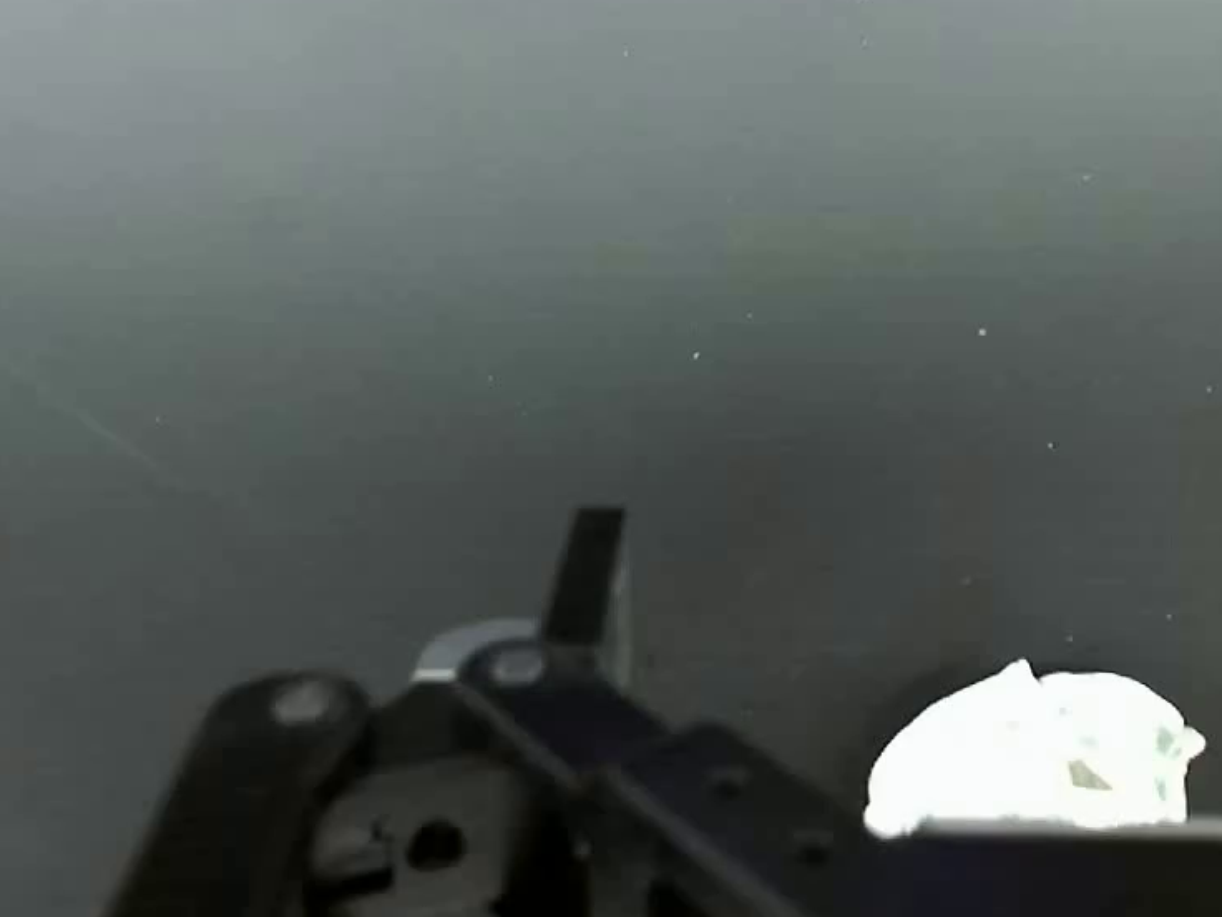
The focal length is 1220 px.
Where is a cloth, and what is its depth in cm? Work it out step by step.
Position in the image: (1036, 748)
Opposite edges: (882, 751), (1204, 738)
Apparent size = sqrt((1204 - 882)**2 + (751 - 738)**2) = 322 px
Physical size ~ 13.2 cm
Distance = focal length * physical size / apparent size = 1220 * 13.2 / 322 = 50.0 cm
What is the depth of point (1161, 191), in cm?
49.4
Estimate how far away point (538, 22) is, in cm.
47.5
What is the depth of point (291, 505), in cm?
54.1
